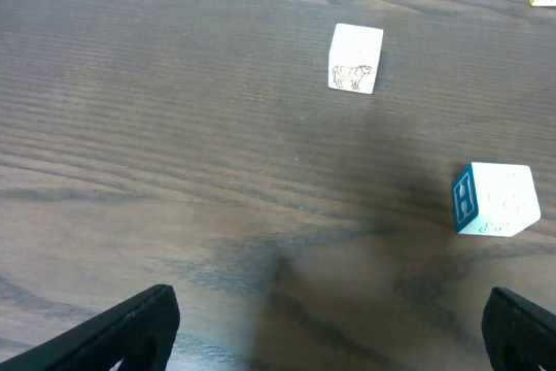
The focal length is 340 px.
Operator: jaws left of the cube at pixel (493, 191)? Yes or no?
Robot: yes
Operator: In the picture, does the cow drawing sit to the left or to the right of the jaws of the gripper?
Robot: right
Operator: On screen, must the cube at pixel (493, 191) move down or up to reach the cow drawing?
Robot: up
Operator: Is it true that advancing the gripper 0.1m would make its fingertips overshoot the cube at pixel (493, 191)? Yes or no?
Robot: yes
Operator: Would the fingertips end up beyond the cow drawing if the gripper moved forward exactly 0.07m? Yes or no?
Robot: no
